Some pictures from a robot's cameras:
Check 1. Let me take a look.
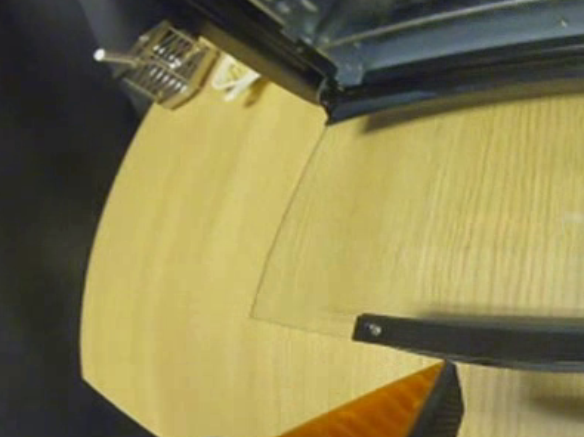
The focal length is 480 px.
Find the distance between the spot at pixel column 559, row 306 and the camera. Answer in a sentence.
The camera is separated from the spot at pixel column 559, row 306 by 193 mm.
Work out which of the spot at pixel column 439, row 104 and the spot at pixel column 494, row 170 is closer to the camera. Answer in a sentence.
Comparing how far the spot at pixel column 439, row 104 and the spot at pixel column 494, row 170 are from the camera, the nearer is the spot at pixel column 494, row 170.
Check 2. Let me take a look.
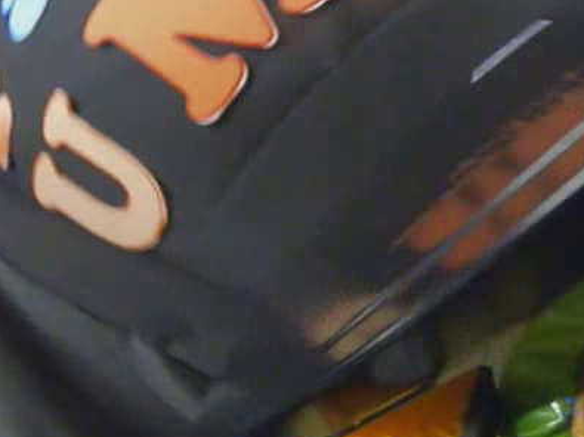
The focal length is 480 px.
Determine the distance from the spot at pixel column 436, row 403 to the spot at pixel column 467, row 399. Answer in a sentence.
The 3D distance between the spot at pixel column 436, row 403 and the spot at pixel column 467, row 399 comes to 8 mm.
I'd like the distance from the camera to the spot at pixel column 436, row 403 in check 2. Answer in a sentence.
The spot at pixel column 436, row 403 in check 2 sits 114 mm from the camera.
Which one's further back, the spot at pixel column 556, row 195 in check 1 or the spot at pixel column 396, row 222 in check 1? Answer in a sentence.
Ranking the spot at pixel column 556, row 195 in check 1 and the spot at pixel column 396, row 222 in check 1 by depth, the farther comes out as the spot at pixel column 396, row 222 in check 1.
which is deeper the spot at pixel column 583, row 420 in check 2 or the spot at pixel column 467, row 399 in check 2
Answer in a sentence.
As for the spot at pixel column 583, row 420 in check 2 and the spot at pixel column 467, row 399 in check 2, the farther away is the spot at pixel column 467, row 399 in check 2.
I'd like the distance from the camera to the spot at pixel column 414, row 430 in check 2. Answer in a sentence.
The picture puts the spot at pixel column 414, row 430 in check 2 at a depth of 103 mm.
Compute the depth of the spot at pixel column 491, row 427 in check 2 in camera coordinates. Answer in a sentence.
The distance from the camera to the spot at pixel column 491, row 427 in check 2 is 105 mm.
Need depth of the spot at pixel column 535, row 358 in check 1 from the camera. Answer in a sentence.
The spot at pixel column 535, row 358 in check 1 has a depth from the camera of 137 mm.
